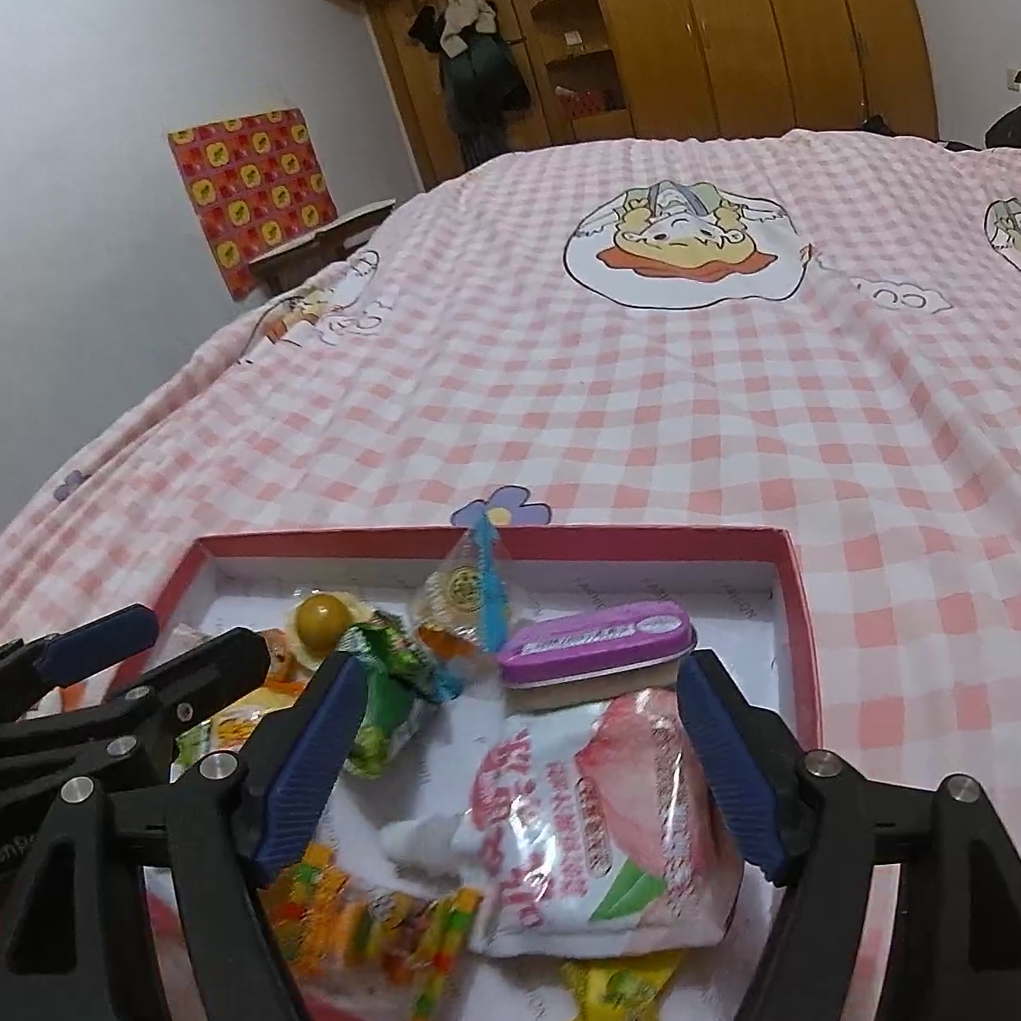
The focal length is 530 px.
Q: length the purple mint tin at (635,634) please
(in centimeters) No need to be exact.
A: 5 cm.
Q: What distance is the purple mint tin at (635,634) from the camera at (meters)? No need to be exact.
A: 0.14 m.
